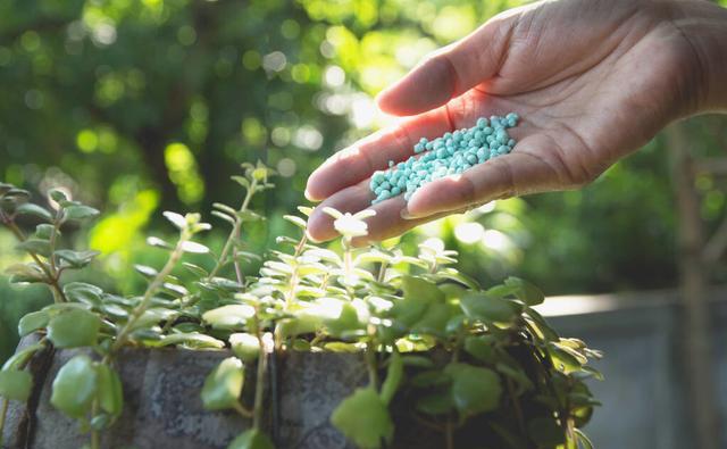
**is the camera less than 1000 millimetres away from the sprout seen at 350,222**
yes

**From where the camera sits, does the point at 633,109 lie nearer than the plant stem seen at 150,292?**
no

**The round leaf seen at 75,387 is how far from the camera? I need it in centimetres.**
53.7 centimetres

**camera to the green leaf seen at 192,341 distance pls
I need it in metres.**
0.614 metres

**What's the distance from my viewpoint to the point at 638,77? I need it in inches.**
34.4 inches

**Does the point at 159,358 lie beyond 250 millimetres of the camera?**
yes

